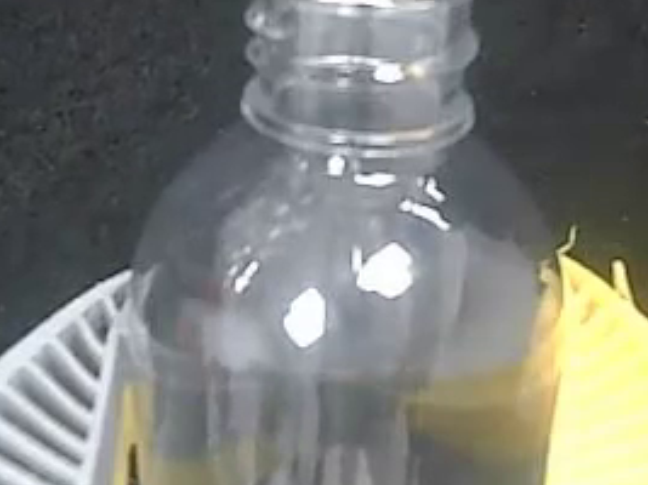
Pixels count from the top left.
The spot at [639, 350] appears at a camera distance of 11.5 centimeters.
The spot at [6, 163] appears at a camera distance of 15.9 centimeters.
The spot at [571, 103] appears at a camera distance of 17.4 centimeters.
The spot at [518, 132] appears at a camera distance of 17.3 centimeters.
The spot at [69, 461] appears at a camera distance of 10.0 centimeters.
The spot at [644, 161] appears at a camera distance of 17.6 centimeters.
